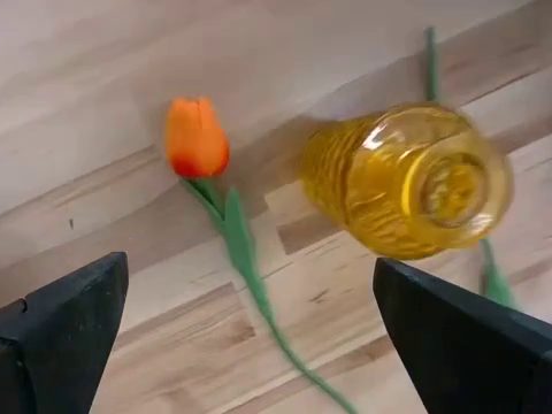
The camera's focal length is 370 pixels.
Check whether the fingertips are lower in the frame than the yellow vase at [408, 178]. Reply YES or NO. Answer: YES
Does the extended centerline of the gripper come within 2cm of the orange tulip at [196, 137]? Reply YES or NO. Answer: NO
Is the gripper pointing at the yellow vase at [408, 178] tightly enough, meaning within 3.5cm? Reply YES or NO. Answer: NO
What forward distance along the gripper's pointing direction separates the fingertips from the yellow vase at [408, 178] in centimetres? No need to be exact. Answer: 5cm
